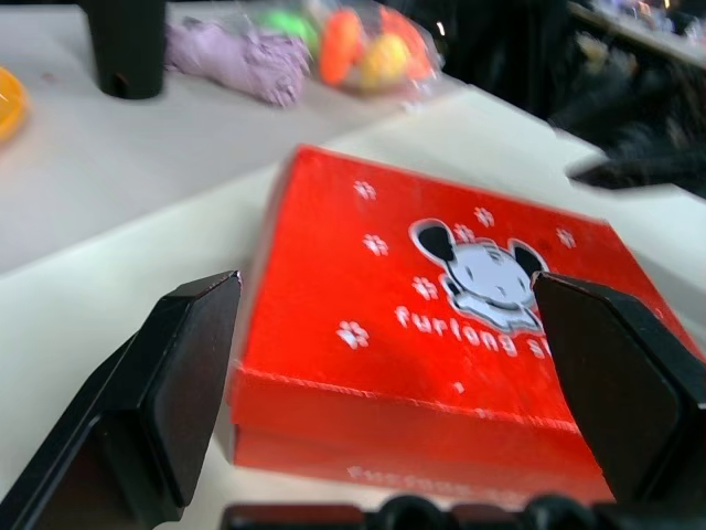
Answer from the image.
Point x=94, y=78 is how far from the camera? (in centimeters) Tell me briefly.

Point x=94, y=78 lies at roughly 37.1 cm from the camera.

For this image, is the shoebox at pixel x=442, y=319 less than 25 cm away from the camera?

yes

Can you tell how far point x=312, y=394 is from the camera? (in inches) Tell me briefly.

From where the picture was taken, point x=312, y=394 is about 5.1 in away.

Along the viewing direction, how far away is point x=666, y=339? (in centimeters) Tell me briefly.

Point x=666, y=339 appears at a camera distance of 6.9 cm.

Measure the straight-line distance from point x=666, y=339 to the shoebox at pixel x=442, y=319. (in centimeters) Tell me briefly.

Taking depth into account, point x=666, y=339 and the shoebox at pixel x=442, y=319 are 9.1 cm apart.

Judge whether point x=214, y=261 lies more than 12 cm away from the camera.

yes

